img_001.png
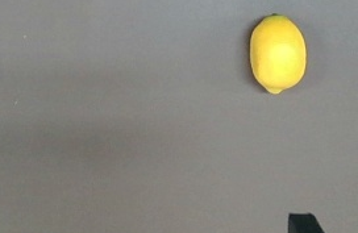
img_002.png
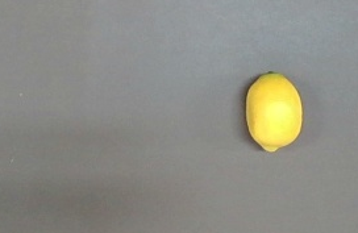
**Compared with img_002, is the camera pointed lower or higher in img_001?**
lower

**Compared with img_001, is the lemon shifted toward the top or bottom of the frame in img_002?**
bottom

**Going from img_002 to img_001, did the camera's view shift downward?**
yes

